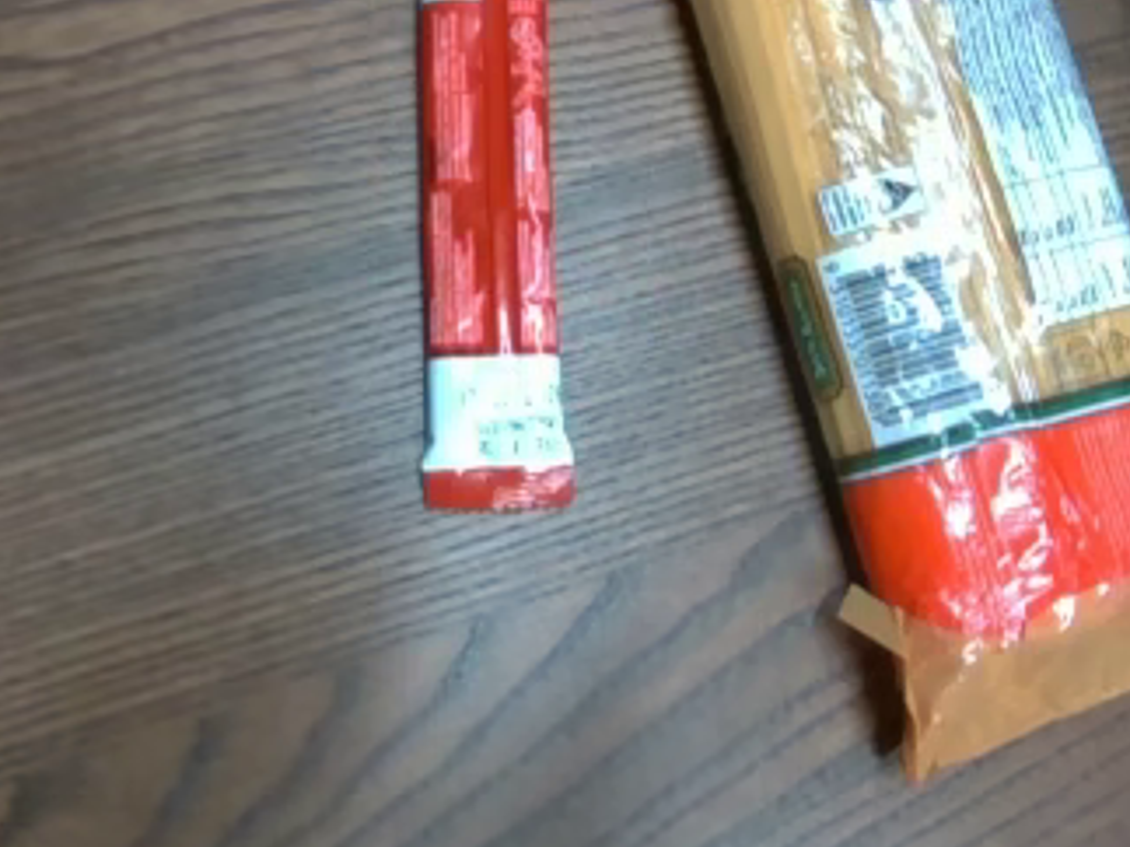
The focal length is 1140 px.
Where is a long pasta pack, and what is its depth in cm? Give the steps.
Location: (1037, 516)
Edge pixels: (777, 282), (1109, 174)
Apparent span = √((1109 − 777)² + (282 − 174)²) = 349 px
Real span ≈ 7.9 cm
Depth = focal length × real span / apparent span = 1140 × 7.9 / 349 = 25.8 cm
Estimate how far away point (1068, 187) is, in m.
0.252
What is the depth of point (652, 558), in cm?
26.2
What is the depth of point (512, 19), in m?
0.261
